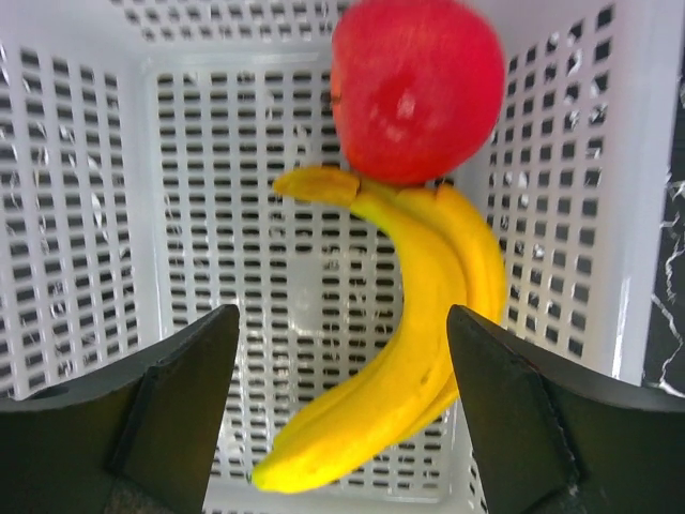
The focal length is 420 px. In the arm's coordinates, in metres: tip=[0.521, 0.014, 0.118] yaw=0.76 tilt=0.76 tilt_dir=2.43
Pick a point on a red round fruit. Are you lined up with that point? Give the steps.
Red round fruit: at (417, 87)
Where the gripper would land if it went straight down: (361, 275)
Error right in the picture ≈ 0.028 m
Error up in the picture ≈ 0.081 m
Picture right, in the arm's axes = (cos(yaw), sin(yaw)) = (cos(0.76), sin(0.76)) = (0.725, 0.689)
Picture up, in the arm's axes = (-sin(yaw), cos(yaw)) = (-0.689, 0.725)
Move = error right × picture right + error up × picture up = 0.028 × (0.725, 0.689) + 0.081 × (-0.689, 0.725) = (-0.036, 0.078) m
Goal = tip + move = (0.521, 0.014) + (-0.036, 0.078) = (0.485, 0.092) m
Length of the move = √((-0.036)² + 0.078²) = 0.086 m
Lined up (within 0.02 m)? 0.086 ≥ 0.02, so no
